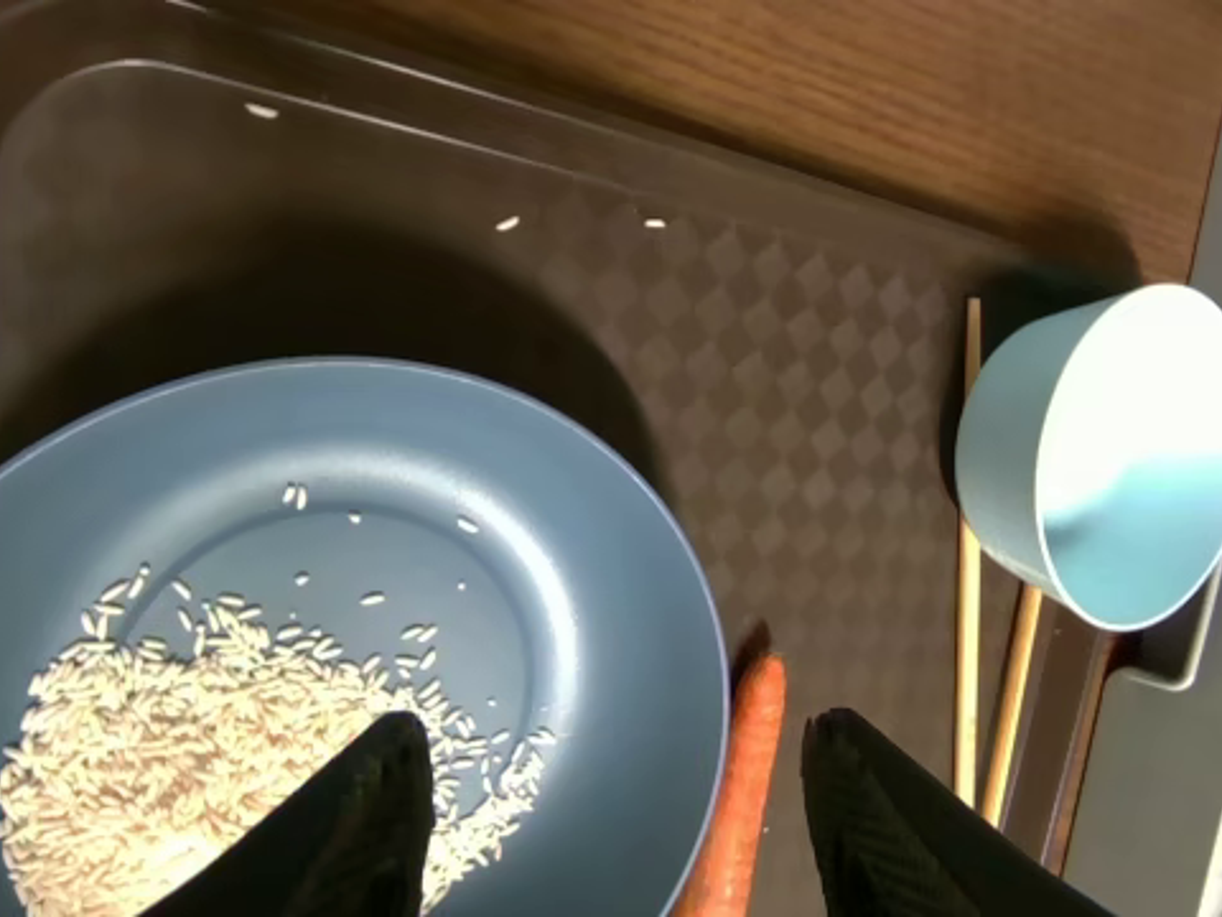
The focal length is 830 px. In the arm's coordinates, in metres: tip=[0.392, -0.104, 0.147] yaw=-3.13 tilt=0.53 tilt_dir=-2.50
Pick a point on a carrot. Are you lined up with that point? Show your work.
Carrot: at (724, 869)
Where the gripper would land: (388, 505)
Gap right in the image: about 0.102 m
Gap up in the image: about -0.126 m
Image right, in the arm's axes = (cos(yaw), sin(yaw)) = (cos(-3.13), sin(-3.13)) = (-1.000, -0.012)
Image up, in the arm's axes = (-sin(yaw), cos(yaw)) = (0.012, -1.000)
Move = gap right * image right + gap up * image up = 0.102 * (-1.000, -0.012) + (-0.126) * (0.012, -1.000) = (-0.104, 0.125) m
Goal = tip + move = (0.392, -0.104) + (-0.104, 0.125) = (0.288, 0.021) m
Length of the move = sqrt((-0.104)^2 + 0.125^2) = 0.163 m
Lined up (within 0.02 m)? 0.163 >= 0.02, so no
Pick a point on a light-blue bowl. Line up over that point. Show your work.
Light-blue bowl: at (1103, 459)
Where the gripper would land: (388, 505)
Gap right in the image: about 0.278 m
Gap up in the image: about 0.001 m
Image right, in the arm's axes = (cos(yaw), sin(yaw)) = (cos(-3.13), sin(-3.13)) = (-1.000, -0.012)
Image up, in the arm's axes = (-sin(yaw), cos(yaw)) = (0.012, -1.000)
Move = gap right * image right + gap up * image up = 0.278 * (-1.000, -0.012) + 0.001 * (0.012, -1.000) = (-0.278, -0.004) m
Goal = tip + move = (0.392, -0.104) + (-0.278, -0.004) = (0.114, -0.108) m
Length of the move = sqrt((-0.278)^2 + (-0.004)^2) = 0.278 m
Lined up to begin with (within 0.02 m)? 0.278 >= 0.02, so no
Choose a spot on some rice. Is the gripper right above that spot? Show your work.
Rice: at (174, 742)
Where the gripper would land: (388, 505)
Gap right in the image: about -0.056 m
Gap up in the image: about -0.057 m
Image right, in the arm's axes = (cos(yaw), sin(yaw)) = (cos(-3.13), sin(-3.13)) = (-1.000, -0.012)
Image up, in the arm's axes = (-sin(yaw), cos(yaw)) = (0.012, -1.000)
Move = gap right * image right + gap up * image up = -0.056 * (-1.000, -0.012) + (-0.057) * (0.012, -1.000) = (0.055, 0.058) m
Goal = tip + move = (0.392, -0.104) + (0.055, 0.058) = (0.447, -0.046) m
Length of the move = sqrt(0.055^2 + 0.058^2) = 0.080 m
Lined up (within 0.02 m)? 0.080 >= 0.02, so no
